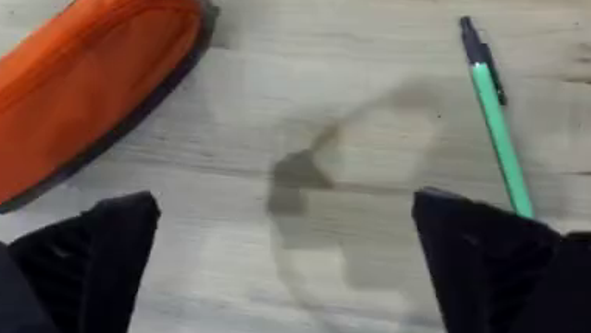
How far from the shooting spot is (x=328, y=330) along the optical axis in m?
0.410

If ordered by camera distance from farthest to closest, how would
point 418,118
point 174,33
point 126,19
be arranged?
point 418,118 → point 174,33 → point 126,19

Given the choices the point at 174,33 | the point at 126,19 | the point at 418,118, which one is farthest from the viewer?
the point at 418,118

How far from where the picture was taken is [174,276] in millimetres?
420

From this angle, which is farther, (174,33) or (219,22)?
(219,22)

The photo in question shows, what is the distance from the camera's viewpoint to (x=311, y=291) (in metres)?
0.409

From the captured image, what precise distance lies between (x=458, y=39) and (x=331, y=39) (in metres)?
0.086

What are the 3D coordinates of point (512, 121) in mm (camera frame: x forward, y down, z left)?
(385, -30, -146)

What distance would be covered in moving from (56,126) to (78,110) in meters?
0.017

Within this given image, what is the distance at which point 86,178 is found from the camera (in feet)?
1.391

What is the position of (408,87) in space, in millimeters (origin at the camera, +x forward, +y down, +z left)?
(392, -55, -78)

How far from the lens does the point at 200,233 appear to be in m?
0.416

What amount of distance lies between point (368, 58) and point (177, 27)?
131 millimetres

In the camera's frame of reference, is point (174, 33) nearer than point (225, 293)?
Yes

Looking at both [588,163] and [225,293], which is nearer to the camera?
[588,163]

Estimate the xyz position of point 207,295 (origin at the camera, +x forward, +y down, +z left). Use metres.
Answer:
(0.419, 0.095, 0.066)

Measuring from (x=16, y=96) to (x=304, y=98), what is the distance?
0.607ft

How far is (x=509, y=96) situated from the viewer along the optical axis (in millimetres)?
385

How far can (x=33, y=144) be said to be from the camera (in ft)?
1.189

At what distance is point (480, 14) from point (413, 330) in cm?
22.3

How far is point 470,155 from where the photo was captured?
390 mm

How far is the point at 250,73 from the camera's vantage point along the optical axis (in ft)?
1.326

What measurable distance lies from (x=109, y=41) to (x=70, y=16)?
25 mm
